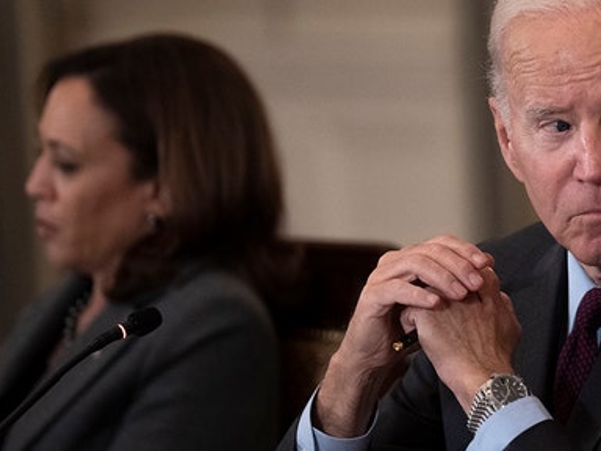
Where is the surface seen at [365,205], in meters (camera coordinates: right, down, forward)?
(0.21, -0.06, 9.62)

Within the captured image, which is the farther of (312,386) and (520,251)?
(312,386)

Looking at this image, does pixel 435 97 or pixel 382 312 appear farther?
pixel 435 97

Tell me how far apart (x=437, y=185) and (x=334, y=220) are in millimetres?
550

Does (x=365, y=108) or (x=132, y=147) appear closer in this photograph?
(x=132, y=147)

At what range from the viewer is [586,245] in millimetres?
4230

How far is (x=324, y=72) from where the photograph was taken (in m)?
9.59

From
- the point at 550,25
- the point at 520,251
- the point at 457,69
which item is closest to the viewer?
the point at 550,25

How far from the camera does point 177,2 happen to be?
10.1 metres

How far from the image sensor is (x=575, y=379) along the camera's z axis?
440cm

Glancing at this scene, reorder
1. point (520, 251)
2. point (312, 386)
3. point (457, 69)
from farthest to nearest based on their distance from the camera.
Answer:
point (457, 69) → point (312, 386) → point (520, 251)

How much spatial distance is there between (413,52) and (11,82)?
5.82 feet

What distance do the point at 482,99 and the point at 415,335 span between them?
14.6 ft

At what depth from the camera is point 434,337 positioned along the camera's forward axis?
4.24 metres

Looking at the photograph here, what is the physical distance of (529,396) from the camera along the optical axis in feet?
13.3

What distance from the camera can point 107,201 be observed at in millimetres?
6644

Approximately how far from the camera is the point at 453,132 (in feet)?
30.0

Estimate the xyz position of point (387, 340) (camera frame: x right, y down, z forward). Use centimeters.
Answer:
(13, 17, 445)

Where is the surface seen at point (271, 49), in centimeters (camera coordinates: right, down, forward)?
(-9, -58, 978)

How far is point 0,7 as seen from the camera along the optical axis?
10.3 meters

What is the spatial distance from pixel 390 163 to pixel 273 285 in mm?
2984

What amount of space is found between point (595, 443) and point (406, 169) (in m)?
5.31

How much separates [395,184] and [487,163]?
68 centimetres
